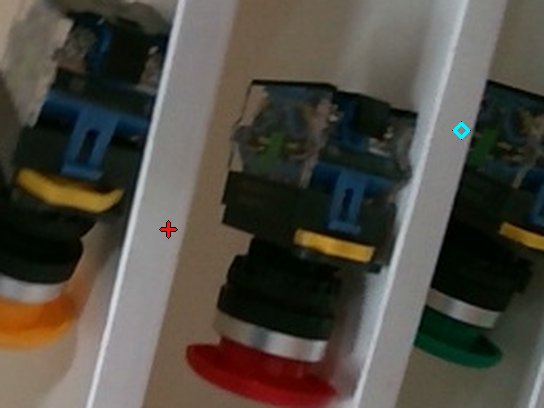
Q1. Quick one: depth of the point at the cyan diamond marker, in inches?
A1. 7.7 in

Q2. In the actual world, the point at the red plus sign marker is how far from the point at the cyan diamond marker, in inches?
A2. 3.0 in

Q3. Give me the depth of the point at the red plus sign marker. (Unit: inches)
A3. 6.3 in

